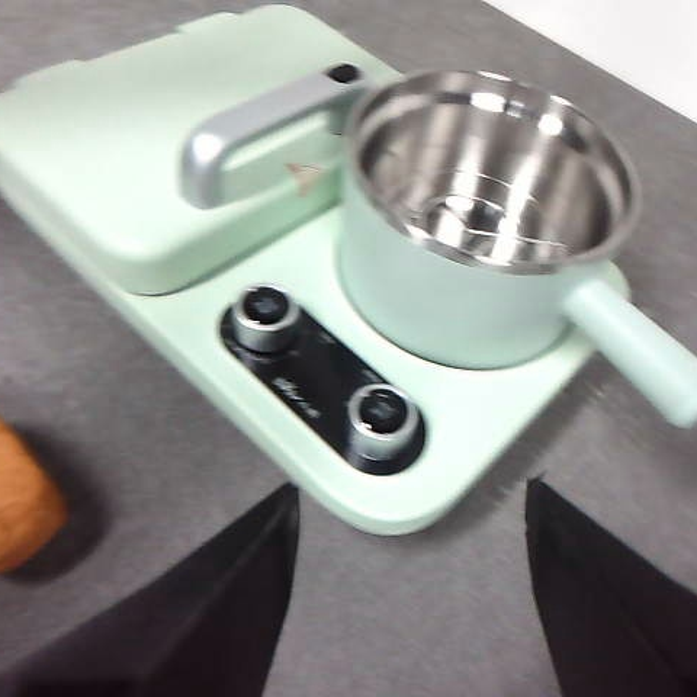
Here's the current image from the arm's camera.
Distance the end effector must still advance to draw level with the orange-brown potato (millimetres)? 143
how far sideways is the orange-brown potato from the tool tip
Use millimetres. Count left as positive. 183
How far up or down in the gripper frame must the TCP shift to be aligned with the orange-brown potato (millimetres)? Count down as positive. 100
